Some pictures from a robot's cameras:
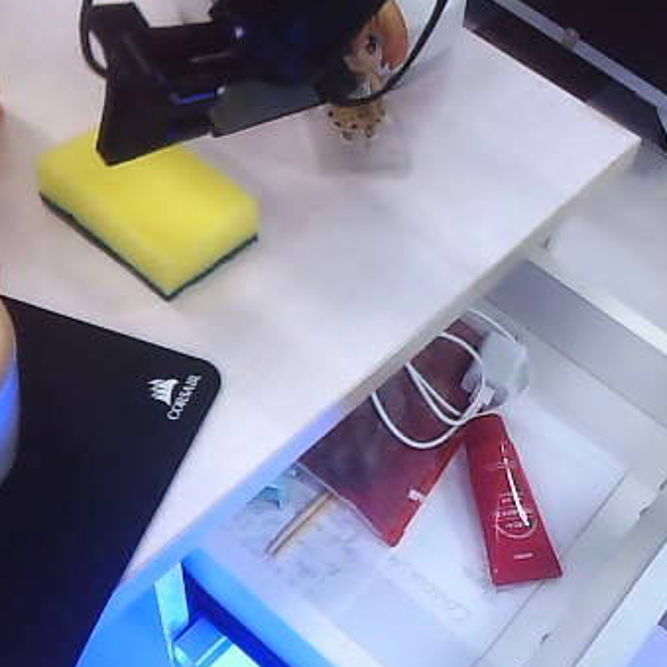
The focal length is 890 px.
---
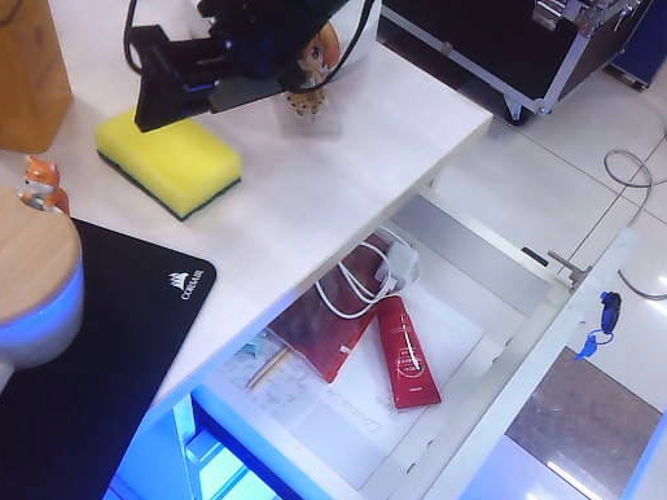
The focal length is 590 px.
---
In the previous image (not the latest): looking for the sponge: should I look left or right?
left
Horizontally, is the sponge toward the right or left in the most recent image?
left
